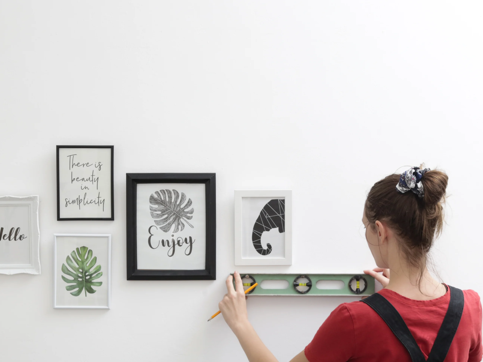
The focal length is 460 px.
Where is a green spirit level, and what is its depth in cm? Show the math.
Position in the image: (309, 284)
Edge pixels: (243, 282), (374, 284)
Size in the image = √((374 - 243)² + (284 - 282)²) = 131 px
True size ≈ 41.8 cm
Depth = focal length × true size / size in the image = 460 × 41.8 / 131 = 146.8 cm
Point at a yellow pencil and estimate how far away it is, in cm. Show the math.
Position in the image: (246, 293)
Edge pixels: (207, 320), (257, 282)
Size in the image = √((257 - 207)² + (320 - 282)²) = 63 px
True size ≈ 19.7 cm
Depth = focal length × true size / size in the image = 460 × 19.7 / 63 = 143.8 cm
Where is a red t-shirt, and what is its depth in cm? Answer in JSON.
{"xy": [387, 352], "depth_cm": 103.5}
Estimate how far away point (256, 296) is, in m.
1.47
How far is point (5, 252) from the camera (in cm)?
146.4
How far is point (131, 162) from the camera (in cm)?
145.5
